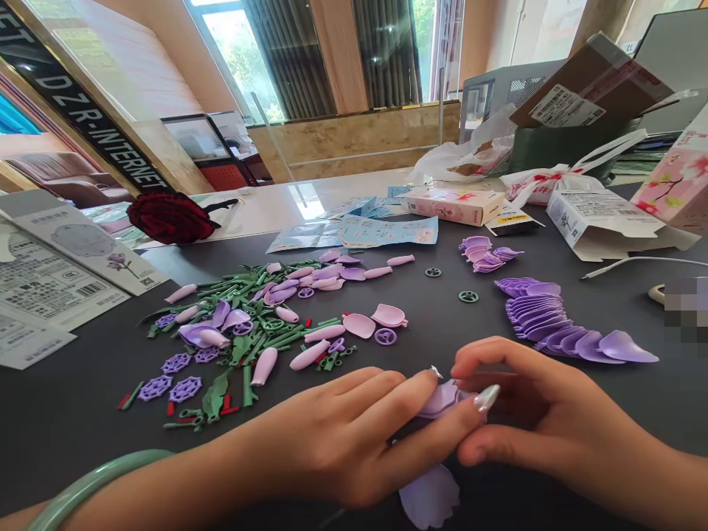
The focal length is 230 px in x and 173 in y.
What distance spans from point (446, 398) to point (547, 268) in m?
0.299

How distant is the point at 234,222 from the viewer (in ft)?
2.783

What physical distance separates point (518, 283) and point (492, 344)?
165 mm

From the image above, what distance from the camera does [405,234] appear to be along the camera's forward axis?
0.451m

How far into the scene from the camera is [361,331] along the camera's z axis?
0.264m

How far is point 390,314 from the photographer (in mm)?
271

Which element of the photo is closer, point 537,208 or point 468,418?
point 468,418

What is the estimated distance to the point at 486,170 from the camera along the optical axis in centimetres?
71.1

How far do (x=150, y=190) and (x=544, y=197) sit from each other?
3.683 m

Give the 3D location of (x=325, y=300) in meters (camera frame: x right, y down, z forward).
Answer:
(-0.039, 0.066, 0.339)

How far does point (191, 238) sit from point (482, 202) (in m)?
0.654

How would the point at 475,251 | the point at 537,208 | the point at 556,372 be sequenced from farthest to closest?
the point at 537,208 > the point at 475,251 > the point at 556,372

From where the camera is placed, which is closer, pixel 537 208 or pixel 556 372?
pixel 556 372

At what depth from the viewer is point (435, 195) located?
47.4 cm

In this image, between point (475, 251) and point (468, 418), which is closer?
point (468, 418)

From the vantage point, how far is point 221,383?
24.8cm

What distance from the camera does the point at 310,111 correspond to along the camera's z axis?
7.252 feet

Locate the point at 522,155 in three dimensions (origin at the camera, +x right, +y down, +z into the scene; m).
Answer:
(0.452, -0.391, 0.566)

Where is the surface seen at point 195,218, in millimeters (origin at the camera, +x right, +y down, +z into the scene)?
(-353, -140, 581)

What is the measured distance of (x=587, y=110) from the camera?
42.6cm

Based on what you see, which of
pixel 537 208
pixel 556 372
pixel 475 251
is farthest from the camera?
pixel 537 208

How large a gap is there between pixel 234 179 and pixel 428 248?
3.734 meters

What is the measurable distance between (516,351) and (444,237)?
13.07 inches
